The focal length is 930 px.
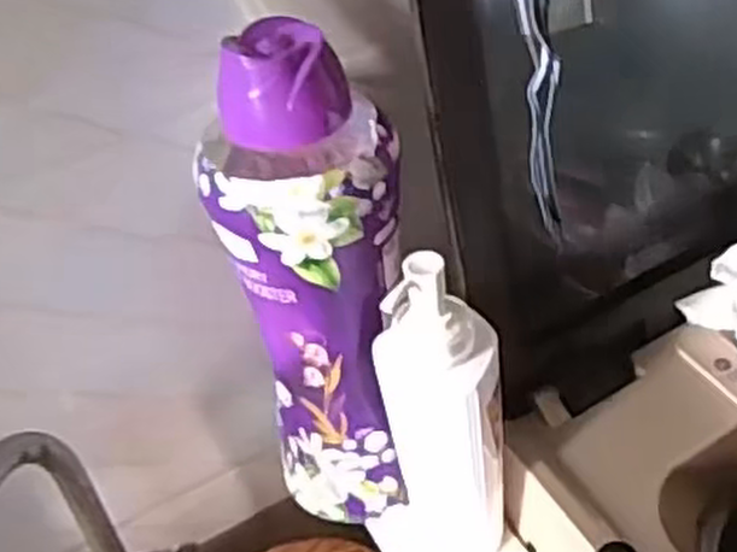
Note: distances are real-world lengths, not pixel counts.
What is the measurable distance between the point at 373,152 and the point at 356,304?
9.9 centimetres

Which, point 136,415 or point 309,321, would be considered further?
point 136,415

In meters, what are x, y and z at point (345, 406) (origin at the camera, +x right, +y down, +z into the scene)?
(-0.012, 0.082, 0.610)

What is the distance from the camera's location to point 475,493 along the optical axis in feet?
1.919

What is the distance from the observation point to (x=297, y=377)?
23.66 inches

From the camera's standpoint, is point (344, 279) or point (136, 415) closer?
point (344, 279)

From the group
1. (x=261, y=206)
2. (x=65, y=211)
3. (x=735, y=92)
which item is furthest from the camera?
(x=735, y=92)

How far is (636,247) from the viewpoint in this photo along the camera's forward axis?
0.743 metres

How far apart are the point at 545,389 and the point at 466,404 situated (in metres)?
0.151

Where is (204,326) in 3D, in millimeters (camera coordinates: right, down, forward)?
(-108, 32, 667)

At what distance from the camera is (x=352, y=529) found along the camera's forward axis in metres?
0.691

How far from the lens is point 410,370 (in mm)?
531

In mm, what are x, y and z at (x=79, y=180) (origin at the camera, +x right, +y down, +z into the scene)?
(-158, -55, 552)

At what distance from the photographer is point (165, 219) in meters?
0.605

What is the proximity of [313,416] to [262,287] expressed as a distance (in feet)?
0.372

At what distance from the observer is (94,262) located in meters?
0.578

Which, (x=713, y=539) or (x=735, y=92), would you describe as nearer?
(x=713, y=539)

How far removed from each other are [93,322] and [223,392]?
13.0cm

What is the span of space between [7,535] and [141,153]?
1.027 feet

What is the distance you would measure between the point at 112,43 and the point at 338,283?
18.7 cm

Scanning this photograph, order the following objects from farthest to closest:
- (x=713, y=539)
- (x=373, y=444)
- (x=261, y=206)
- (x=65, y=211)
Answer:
1. (x=713, y=539)
2. (x=373, y=444)
3. (x=65, y=211)
4. (x=261, y=206)

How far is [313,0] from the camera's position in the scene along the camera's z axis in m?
0.555

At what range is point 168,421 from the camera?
0.688 metres
